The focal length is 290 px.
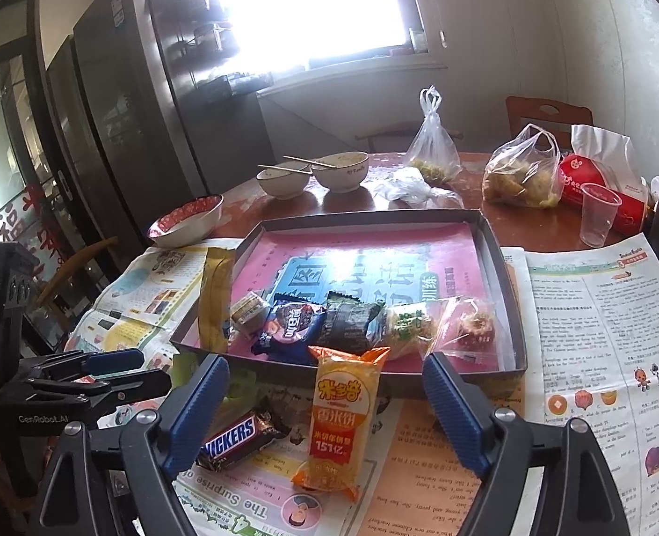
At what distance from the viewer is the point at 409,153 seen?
1.689 feet

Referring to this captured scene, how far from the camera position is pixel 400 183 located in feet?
1.32

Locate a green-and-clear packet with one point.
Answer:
(409, 326)

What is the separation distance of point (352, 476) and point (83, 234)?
198.0cm

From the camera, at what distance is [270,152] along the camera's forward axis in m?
1.39

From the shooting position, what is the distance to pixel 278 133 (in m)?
1.35

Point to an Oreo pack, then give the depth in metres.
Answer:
(293, 326), 0.236 metres

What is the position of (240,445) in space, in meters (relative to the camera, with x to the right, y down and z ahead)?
(-0.064, 0.127, 0.171)

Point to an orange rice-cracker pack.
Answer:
(345, 414)

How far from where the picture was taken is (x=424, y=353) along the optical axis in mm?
181

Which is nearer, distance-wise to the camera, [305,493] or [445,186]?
[305,493]

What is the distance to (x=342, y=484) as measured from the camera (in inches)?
5.37

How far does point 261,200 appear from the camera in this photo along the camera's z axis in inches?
24.18

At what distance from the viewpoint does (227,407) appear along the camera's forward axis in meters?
0.20

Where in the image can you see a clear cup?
[597, 218]

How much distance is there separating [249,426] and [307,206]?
415 millimetres

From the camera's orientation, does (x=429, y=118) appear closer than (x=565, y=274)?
No

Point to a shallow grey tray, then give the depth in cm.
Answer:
[512, 297], 19.9 cm

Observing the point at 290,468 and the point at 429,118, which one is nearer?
the point at 290,468

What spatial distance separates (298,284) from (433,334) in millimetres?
173

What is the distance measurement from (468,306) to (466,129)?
124.1 cm

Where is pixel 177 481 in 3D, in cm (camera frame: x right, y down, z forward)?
(-12.3, 17.1, 15.9)

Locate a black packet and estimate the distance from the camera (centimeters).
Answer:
(354,326), 20.3 centimeters
